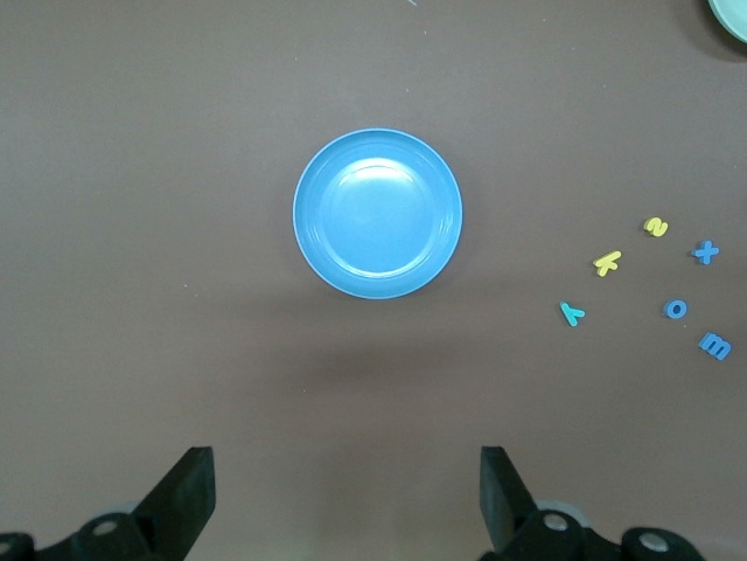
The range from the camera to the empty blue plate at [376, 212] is 54.2 cm.
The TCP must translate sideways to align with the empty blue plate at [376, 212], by 0.9 cm right.
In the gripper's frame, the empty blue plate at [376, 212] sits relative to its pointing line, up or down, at 11.6 cm up.
